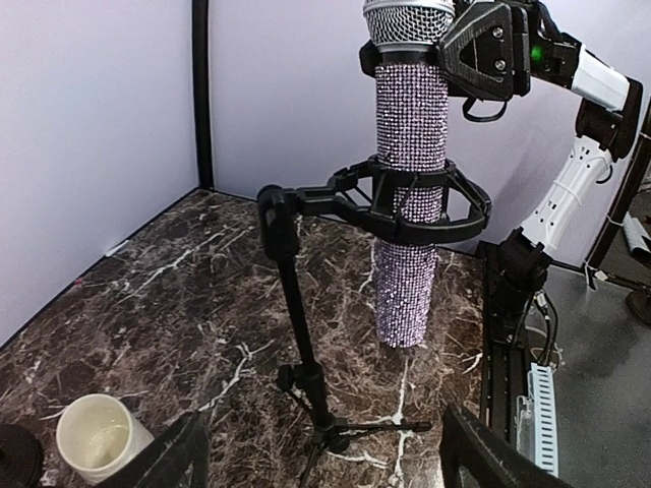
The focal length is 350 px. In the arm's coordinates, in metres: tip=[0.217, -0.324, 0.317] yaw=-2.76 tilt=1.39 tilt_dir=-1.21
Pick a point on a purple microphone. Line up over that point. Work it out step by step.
Purple microphone: at (403, 25)
Spot straight below the gripper: below the image
Offset right in the image ≈ 0.035 m
Offset up in the image ≈ 0.142 m
Image right, in the arm's axes = (cos(yaw), sin(yaw)) = (cos(-2.76), sin(-2.76)) = (-0.928, -0.372)
Image up, in the arm's axes = (-sin(yaw), cos(yaw)) = (0.372, -0.928)
Move = offset right × image right + offset up × image up = 0.035 × (-0.928, -0.372) + 0.142 × (0.372, -0.928) = (0.020, -0.145) m
Goal = tip + move = (0.217, -0.324) + (0.020, -0.145) = (0.237, -0.469) m
Length of the move = √(0.020² + (-0.145)²) = 0.146 m
Already lined up (within 0.02 m)? 0.146 ≥ 0.02, so no
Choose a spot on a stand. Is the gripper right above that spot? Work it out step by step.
Stand: at (333, 436)
Spot straight below the gripper: below the image
Offset right in the image ≈ 0.035 m
Offset up in the image ≈ 0.130 m
Image right, in the arm's axes = (cos(yaw), sin(yaw)) = (cos(-2.76), sin(-2.76)) = (-0.928, -0.372)
Image up, in the arm's axes = (-sin(yaw), cos(yaw)) = (0.372, -0.928)
Move = offset right × image right + offset up × image up = 0.035 × (-0.928, -0.372) + 0.130 × (0.372, -0.928) = (0.016, -0.134) m
Goal = tip + move = (0.217, -0.324) + (0.016, -0.134) = (0.233, -0.458) m
Length of the move = √(0.016² + (-0.134)²) = 0.135 m
Lined up (within 0.02 m)? 0.135 ≥ 0.02, so no
